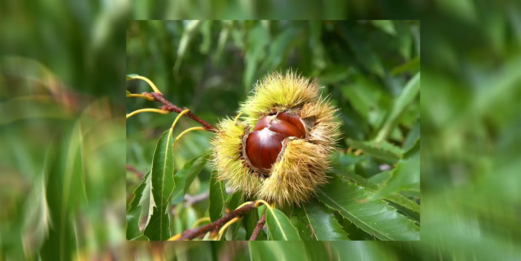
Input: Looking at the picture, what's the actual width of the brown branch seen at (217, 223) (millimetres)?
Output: 4
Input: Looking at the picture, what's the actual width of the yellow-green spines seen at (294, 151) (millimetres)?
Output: 75
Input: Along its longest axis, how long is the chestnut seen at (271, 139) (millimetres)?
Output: 38
